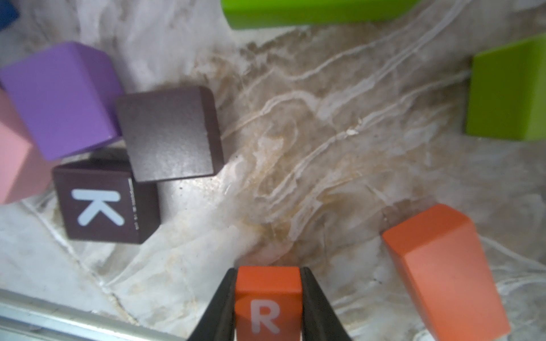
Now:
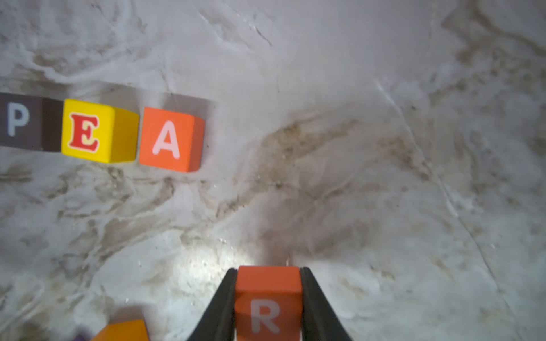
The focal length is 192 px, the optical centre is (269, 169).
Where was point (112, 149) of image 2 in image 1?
out of view
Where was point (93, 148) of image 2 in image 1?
out of view
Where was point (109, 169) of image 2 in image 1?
out of view
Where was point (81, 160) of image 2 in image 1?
out of view
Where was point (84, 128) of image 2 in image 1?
out of view
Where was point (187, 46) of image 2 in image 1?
out of view
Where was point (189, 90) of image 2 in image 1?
out of view
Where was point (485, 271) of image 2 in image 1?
out of view
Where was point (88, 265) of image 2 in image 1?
out of view
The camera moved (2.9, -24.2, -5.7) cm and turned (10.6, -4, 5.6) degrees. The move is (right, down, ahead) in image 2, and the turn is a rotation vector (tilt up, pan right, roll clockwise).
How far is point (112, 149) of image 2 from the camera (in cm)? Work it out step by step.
Same point in image 1: out of view, so can't triangulate
Estimated depth ≈ 10.5 cm
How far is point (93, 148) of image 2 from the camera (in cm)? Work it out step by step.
Same point in image 1: out of view, so can't triangulate
Estimated depth ≈ 10.4 cm
